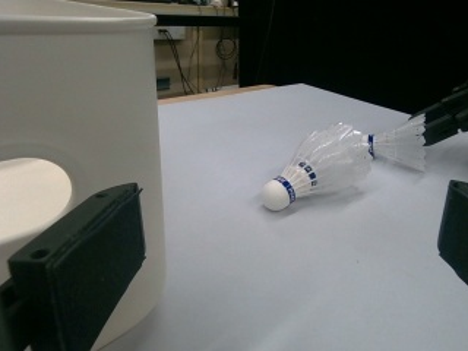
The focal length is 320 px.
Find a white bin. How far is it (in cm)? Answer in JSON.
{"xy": [51, 75], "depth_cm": 8.8}
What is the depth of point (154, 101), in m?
0.125
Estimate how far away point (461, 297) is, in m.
0.200
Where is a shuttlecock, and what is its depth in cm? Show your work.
Position in the image: (329, 164)
Edge pixels: (303, 141), (323, 192)
Size in pixels = √((323 − 303)² + (192 − 141)²) = 55 px
Real size ≈ 5.1 cm
Distance from the camera = focal length × real size / size in pixels = 320 × 5.1 / 55 = 29.7 cm
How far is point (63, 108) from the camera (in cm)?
9.4
